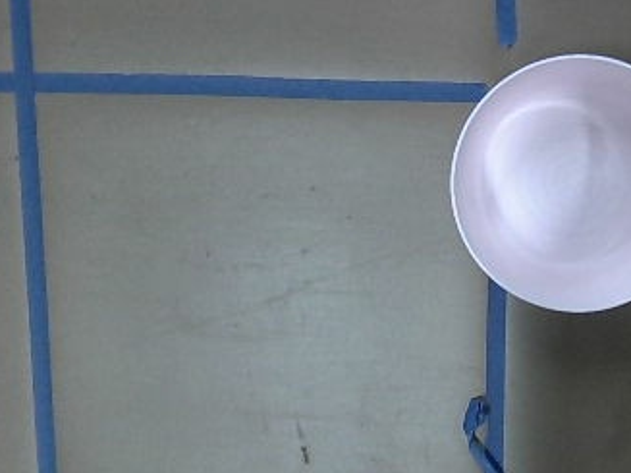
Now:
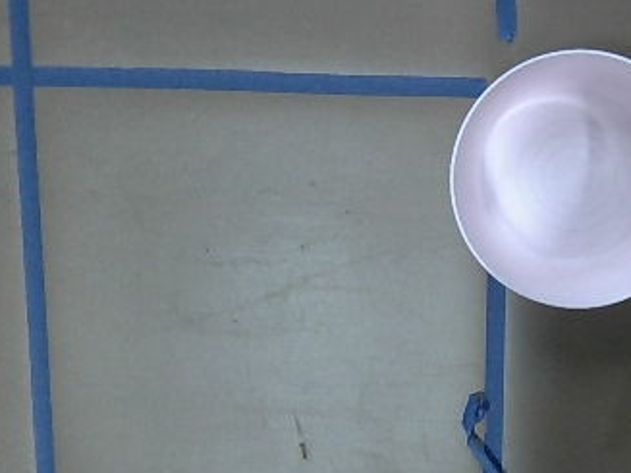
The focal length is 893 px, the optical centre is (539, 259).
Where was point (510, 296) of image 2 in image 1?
[510, 300]
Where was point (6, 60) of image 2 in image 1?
[8, 67]
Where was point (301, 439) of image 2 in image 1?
[303, 443]
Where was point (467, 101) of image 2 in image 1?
[468, 106]
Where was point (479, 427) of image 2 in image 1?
[480, 431]
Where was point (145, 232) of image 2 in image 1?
[147, 237]
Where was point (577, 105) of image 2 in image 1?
[577, 109]
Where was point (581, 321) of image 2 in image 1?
[582, 324]
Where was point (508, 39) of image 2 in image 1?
[508, 44]
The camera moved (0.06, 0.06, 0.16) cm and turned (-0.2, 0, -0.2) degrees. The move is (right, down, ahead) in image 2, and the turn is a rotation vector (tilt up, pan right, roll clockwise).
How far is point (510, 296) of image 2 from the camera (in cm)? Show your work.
Match in image 1: (510, 300)
Lens distortion: small
Corrected for the turn = (510, 300) rotated by (0.2, 0, 0.2) degrees = (510, 297)
Disparity in y = 297 - 296 = 1 px, too small to triangulate
Depth ≈ 46.9 cm
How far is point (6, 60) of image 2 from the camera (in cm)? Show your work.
Match in image 1: (8, 67)
Lens distortion: small
Corrected for the turn = (8, 67) rotated by (0.2, 0, 0.2) degrees = (8, 62)
Disparity in x = 8 - 6 = 2 px, too small to triangulate
Depth ≈ 44.4 cm
